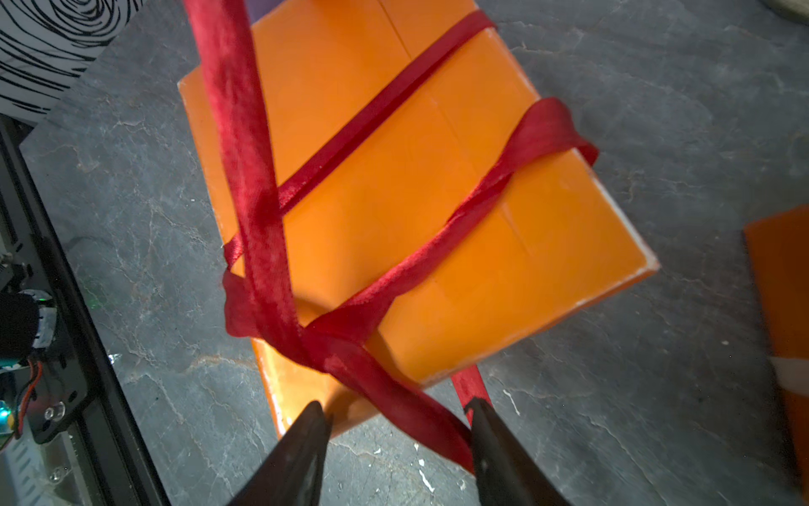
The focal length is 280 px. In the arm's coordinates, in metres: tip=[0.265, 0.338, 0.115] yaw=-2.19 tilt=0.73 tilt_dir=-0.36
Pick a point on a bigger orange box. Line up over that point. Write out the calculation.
Bigger orange box: at (557, 250)
Going straight down, the gripper lands at: (397, 413)
Offset right in the picture ≈ 0.053 m
Offset up in the picture ≈ 0.050 m
Picture right, in the arm's axes = (cos(yaw), sin(yaw)) = (cos(-2.19), sin(-2.19)) = (-0.580, -0.814)
Picture up, in the arm's axes = (-sin(yaw), cos(yaw)) = (0.814, -0.580)
Move = offset right * picture right + offset up * picture up = 0.053 * (-0.580, -0.814) + 0.050 * (0.814, -0.580) = (0.010, -0.072) m
Goal = tip + move = (0.265, 0.338) + (0.010, -0.072) = (0.275, 0.266) m
Distance to move = sqrt(0.010^2 + (-0.072)^2) = 0.073 m
Lined up before the move (within 0.02 m)? 0.073 >= 0.02, so no
